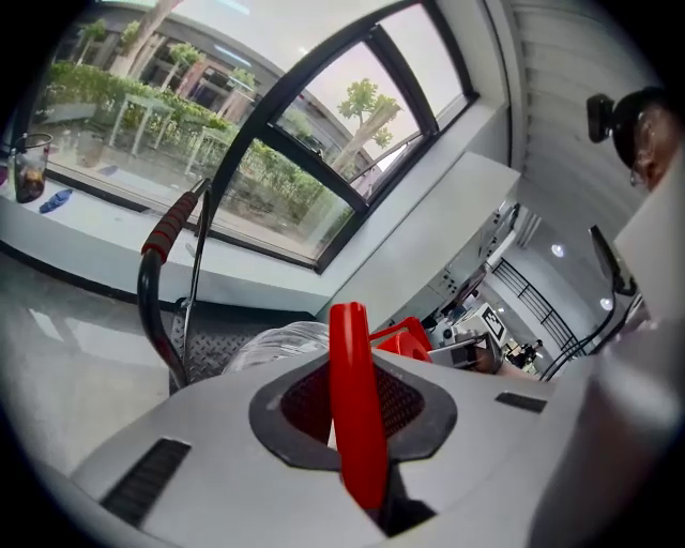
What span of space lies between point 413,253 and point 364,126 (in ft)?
2.778

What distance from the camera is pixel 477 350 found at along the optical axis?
7.45 inches

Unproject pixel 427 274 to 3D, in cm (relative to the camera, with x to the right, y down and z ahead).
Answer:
(45.1, 1.0, 84.2)

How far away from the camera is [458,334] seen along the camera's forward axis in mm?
241

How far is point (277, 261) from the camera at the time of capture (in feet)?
3.652

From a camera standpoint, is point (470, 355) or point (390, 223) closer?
point (470, 355)

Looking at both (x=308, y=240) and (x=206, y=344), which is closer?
(x=206, y=344)

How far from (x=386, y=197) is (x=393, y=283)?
0.638 metres

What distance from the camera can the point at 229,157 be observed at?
1.807 ft

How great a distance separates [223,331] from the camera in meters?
0.681

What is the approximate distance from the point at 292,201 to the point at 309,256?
20.08 inches

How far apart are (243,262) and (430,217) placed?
3.765 ft

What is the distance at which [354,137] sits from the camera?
0.830 m

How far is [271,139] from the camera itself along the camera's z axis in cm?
61.9

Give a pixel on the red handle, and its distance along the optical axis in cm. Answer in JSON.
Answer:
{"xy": [356, 419], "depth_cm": 7.6}

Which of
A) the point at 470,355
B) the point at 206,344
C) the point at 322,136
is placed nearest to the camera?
the point at 470,355

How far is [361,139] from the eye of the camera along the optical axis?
854mm

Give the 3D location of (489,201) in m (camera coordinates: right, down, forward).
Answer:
(0.789, -0.392, 0.675)
